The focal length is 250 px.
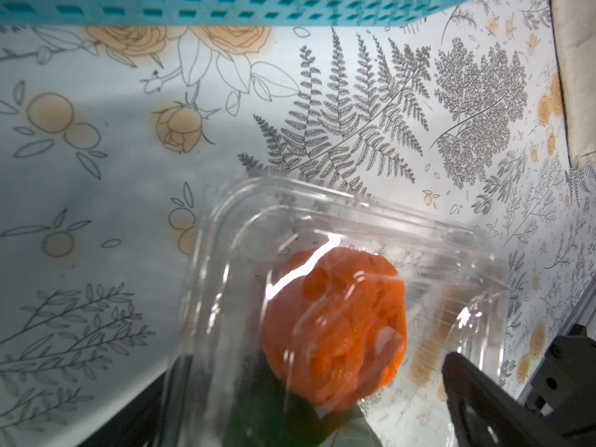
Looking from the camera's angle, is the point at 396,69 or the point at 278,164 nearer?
the point at 278,164

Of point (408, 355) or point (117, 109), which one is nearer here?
point (117, 109)

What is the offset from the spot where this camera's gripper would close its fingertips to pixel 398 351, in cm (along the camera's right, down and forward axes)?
(3.4, 0.0, 0.7)

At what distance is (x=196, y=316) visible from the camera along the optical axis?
11.4 centimetres

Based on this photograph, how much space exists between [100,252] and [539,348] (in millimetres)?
414

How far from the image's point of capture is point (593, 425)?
114 mm

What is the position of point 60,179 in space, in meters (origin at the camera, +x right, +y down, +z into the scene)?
(-0.082, -0.014, 0.094)

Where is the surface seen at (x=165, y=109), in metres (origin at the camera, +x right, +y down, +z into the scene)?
(-0.053, -0.043, 0.106)

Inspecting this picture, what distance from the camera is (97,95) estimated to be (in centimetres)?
9.7

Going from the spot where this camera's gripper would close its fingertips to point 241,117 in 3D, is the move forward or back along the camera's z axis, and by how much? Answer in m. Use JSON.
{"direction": "forward", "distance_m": 0.023}

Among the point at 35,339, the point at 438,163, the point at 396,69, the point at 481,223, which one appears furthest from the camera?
the point at 481,223

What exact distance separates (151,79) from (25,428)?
124 millimetres

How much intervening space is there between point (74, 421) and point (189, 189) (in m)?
0.090

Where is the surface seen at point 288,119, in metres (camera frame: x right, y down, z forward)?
(-0.004, -0.050, 0.128)

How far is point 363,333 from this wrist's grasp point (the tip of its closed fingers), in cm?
2.1

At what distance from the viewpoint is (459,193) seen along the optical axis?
191 millimetres

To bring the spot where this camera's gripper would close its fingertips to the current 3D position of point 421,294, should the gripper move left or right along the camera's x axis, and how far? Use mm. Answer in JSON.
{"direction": "right", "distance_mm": 83}

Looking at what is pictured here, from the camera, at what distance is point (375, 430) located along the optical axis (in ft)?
0.540

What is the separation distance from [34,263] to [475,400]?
5.79 inches

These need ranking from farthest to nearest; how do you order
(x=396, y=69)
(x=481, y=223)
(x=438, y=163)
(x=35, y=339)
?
(x=481, y=223), (x=438, y=163), (x=396, y=69), (x=35, y=339)

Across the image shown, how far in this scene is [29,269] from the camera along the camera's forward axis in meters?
0.092

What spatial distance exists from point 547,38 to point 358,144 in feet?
0.929

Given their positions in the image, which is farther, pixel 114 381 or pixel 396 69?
pixel 396 69

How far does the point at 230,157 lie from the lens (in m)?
0.117

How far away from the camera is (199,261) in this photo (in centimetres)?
11.4

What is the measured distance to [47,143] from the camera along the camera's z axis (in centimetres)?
9.2

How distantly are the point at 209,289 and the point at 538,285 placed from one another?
0.344 m
